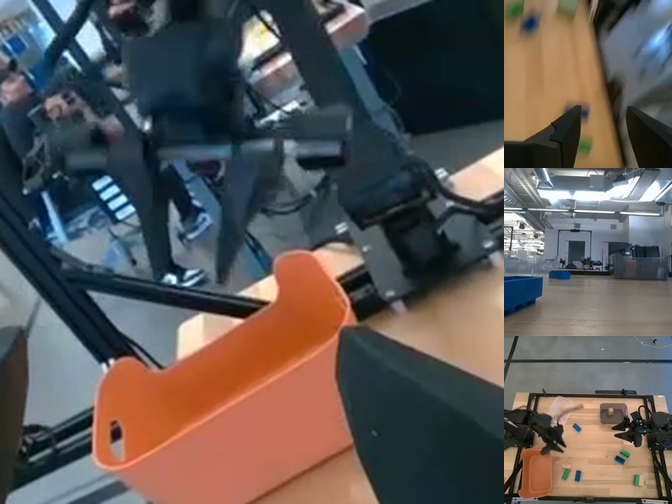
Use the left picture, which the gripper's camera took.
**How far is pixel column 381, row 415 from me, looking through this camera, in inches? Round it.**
4 in

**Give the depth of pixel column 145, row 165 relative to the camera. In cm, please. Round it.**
36 cm

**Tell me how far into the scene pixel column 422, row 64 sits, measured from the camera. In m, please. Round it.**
2.56 m

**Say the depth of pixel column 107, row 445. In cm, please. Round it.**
58 cm

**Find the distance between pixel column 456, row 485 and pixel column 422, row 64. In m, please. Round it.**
2.66 m

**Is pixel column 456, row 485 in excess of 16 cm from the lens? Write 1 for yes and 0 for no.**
0

